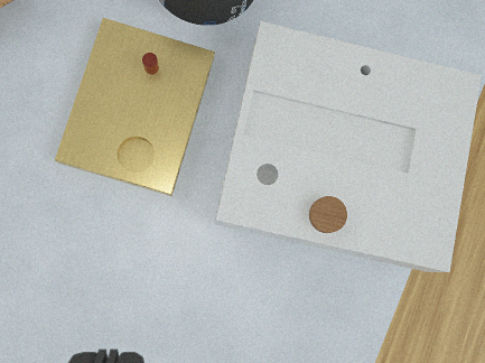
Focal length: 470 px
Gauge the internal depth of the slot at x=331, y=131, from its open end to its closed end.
0.4 cm
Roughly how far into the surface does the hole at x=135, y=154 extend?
0.7 cm
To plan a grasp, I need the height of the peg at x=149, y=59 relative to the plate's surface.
1.2 cm
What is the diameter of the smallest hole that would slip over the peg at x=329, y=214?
2.3 cm
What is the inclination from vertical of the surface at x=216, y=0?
2°
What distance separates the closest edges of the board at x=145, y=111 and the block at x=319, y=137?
2.6 cm
